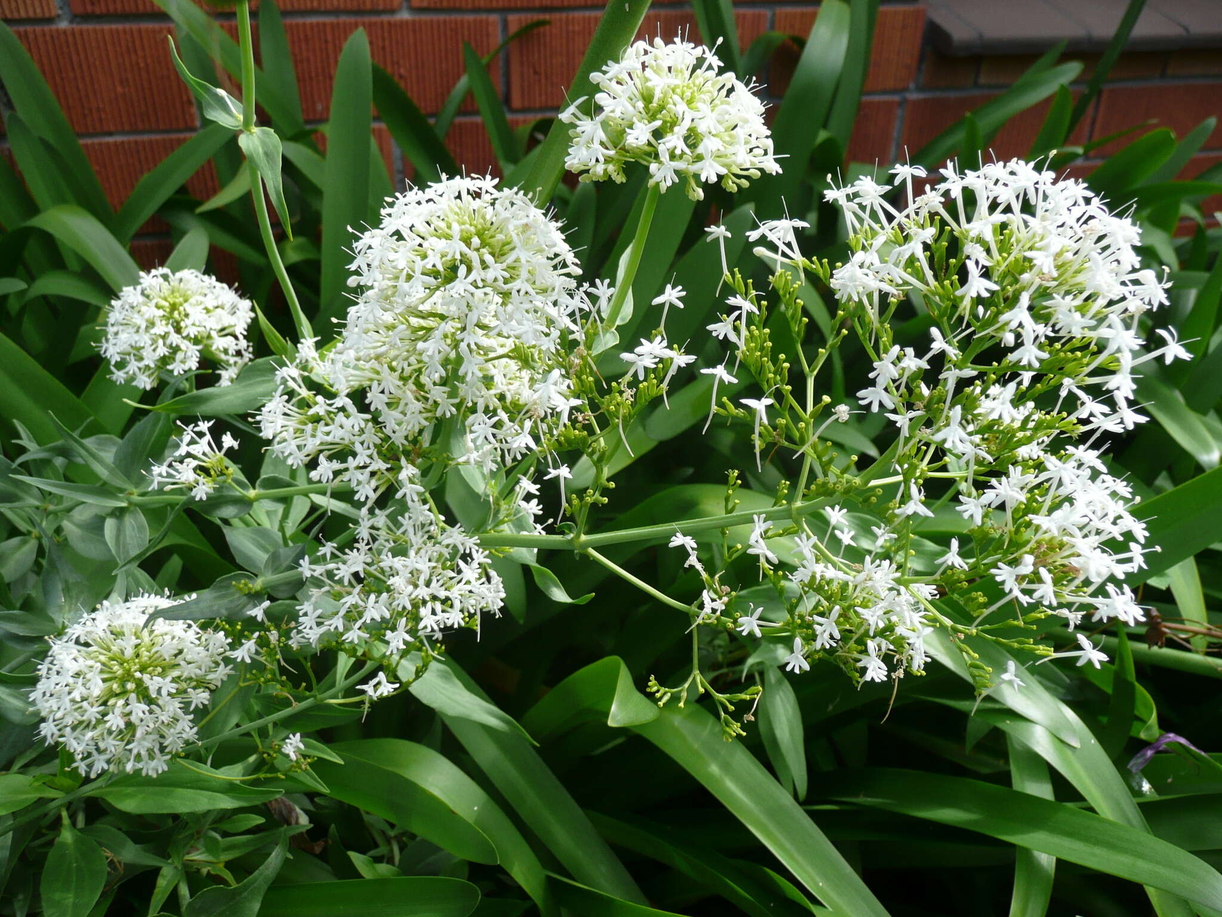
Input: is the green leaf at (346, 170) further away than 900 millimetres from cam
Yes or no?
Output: No
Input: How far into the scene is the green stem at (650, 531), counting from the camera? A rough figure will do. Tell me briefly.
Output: Looks like 347 millimetres.
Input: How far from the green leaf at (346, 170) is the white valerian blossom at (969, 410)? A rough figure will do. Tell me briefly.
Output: About 379 millimetres apart.
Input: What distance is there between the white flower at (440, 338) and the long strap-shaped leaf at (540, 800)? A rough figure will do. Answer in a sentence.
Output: My estimate is 216 millimetres.
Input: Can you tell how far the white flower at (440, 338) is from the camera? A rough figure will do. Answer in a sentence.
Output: Its depth is about 316 millimetres.
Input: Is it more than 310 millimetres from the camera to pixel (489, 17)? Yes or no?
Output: Yes
